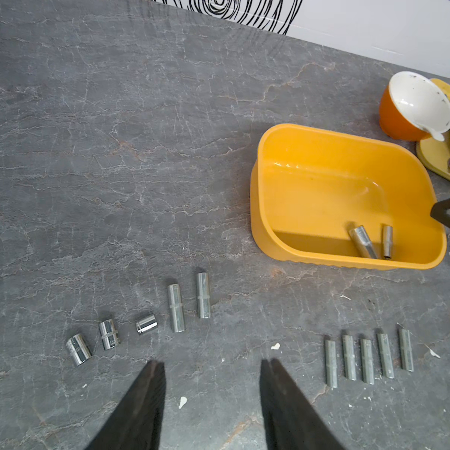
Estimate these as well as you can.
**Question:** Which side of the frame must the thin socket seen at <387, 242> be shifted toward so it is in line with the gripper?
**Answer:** left

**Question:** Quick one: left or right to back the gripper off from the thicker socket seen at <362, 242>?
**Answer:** left

